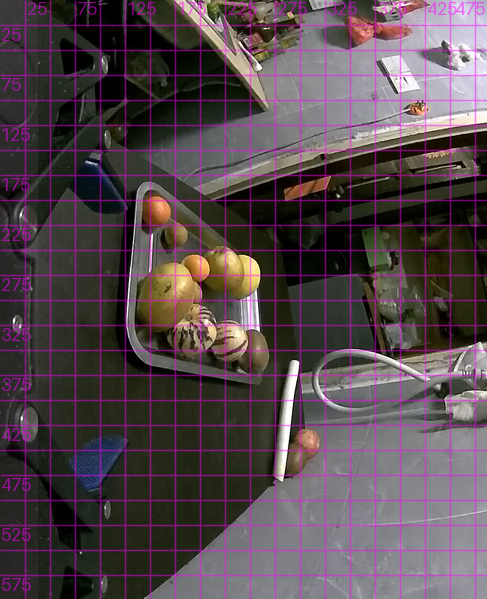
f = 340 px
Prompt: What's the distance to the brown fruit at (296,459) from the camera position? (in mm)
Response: 565 mm from the camera.

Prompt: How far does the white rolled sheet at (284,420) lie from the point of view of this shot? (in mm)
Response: The camera is 600 mm from the white rolled sheet at (284,420).

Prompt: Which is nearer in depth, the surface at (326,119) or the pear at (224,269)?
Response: The pear at (224,269).

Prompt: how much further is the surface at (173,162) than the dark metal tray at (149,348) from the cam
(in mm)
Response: Looks like 972 mm.

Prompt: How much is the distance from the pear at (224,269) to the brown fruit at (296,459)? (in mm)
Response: Approximately 371 mm.

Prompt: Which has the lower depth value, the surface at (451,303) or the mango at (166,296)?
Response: The closer one is the mango at (166,296).

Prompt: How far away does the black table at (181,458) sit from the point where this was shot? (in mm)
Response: Depth: 345 mm.

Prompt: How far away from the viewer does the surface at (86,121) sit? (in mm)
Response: Close to 75 mm.

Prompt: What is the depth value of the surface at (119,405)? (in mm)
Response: About 283 mm from the camera.

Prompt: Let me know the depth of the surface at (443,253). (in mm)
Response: Somewhere near 1983 mm.

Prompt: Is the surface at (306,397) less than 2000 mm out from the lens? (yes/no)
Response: yes

